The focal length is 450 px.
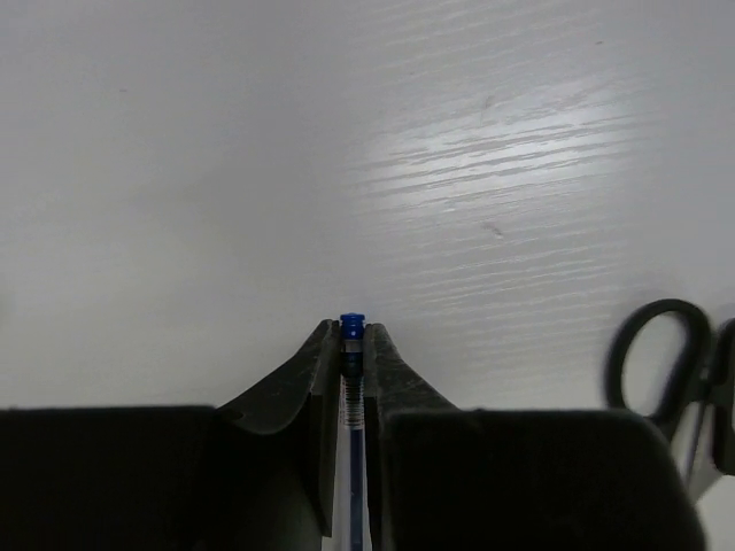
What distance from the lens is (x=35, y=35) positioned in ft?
0.525

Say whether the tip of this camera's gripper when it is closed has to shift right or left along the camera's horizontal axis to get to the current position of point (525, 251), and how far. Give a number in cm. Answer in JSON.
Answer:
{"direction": "right", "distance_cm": 5.7}

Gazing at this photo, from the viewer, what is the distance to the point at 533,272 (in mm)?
147

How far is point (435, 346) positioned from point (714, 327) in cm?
8.9

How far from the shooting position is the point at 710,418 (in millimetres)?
141

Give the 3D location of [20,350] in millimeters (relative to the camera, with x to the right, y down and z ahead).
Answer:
(-127, 25, 161)

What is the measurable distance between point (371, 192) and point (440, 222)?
2.5 cm

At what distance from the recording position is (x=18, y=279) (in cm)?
16.1

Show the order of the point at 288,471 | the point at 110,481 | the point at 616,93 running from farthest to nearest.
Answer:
the point at 616,93, the point at 288,471, the point at 110,481

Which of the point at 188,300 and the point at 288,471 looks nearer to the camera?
the point at 288,471

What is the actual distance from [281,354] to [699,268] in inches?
5.51

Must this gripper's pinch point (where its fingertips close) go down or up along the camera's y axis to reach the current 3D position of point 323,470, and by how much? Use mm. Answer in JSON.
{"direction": "down", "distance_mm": 19}

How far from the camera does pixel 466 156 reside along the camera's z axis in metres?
0.149

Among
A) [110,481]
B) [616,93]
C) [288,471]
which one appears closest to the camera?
[110,481]

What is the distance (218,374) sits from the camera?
15.6cm

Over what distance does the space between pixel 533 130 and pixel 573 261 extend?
45mm

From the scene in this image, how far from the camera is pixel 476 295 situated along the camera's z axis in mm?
149

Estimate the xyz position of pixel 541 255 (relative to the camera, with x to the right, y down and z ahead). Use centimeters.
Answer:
(5.6, -0.9, 14.7)

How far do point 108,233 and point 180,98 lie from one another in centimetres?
5.4

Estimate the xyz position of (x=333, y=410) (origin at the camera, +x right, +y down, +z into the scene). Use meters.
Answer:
(-0.009, 0.030, 0.105)

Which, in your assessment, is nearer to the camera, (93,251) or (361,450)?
(361,450)

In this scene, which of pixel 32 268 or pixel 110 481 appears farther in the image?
pixel 32 268

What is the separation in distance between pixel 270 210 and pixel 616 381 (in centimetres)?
12.7

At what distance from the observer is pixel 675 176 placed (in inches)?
5.66

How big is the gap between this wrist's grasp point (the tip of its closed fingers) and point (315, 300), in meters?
0.017

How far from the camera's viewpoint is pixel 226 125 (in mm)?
155

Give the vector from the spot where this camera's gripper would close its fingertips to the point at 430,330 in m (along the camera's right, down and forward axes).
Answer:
(0.026, 0.000, 0.001)
